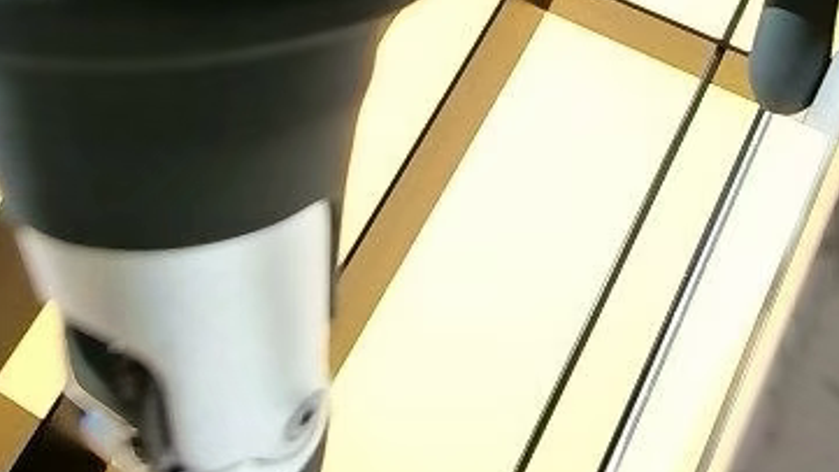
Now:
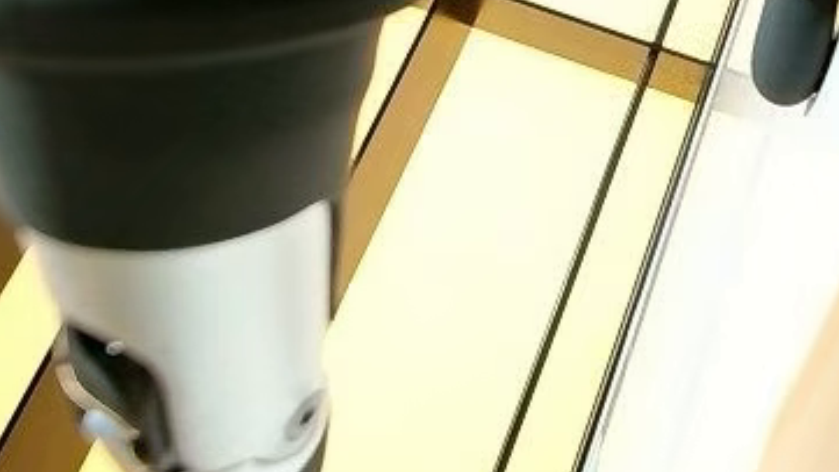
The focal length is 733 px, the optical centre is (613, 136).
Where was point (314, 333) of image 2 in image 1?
on the gripper
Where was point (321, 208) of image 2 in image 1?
on the gripper
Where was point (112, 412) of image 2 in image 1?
on the gripper
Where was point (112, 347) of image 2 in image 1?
on the gripper
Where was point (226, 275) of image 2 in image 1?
on the gripper
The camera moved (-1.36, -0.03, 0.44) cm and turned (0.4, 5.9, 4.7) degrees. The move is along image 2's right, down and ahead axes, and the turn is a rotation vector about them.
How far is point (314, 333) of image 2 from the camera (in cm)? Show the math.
Match in image 1: it moves with the camera, so can't triangulate
Estimated depth ≈ 7.4 cm
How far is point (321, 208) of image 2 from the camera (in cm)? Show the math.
Match in image 1: it moves with the camera, so can't triangulate
Estimated depth ≈ 6.7 cm
